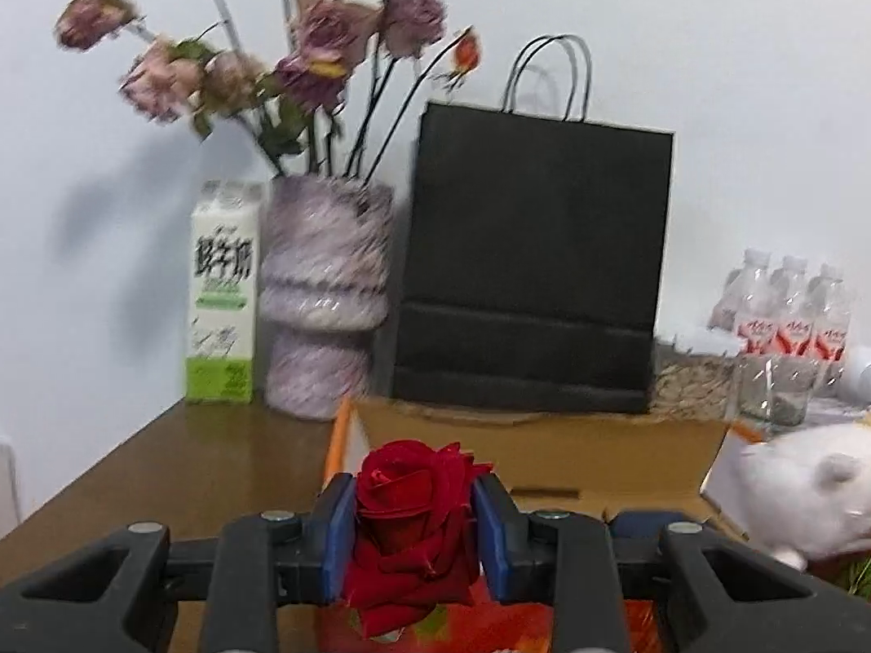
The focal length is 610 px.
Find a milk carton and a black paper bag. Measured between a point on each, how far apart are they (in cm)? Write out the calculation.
Milk carton: at (224, 221), depth ≈ 60.6 cm
Black paper bag: at (537, 232), depth ≈ 58.5 cm
Gap across the image ≈ 31.9 cm
Depth gap = 60.6 - 58.5 = 2.1 cm
Total distance = √(gap across the image² + depth gap²) = √(31.9² + 2.1²) = 32.0 cm
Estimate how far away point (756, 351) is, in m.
0.630
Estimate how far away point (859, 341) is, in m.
0.696
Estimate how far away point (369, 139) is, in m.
0.671
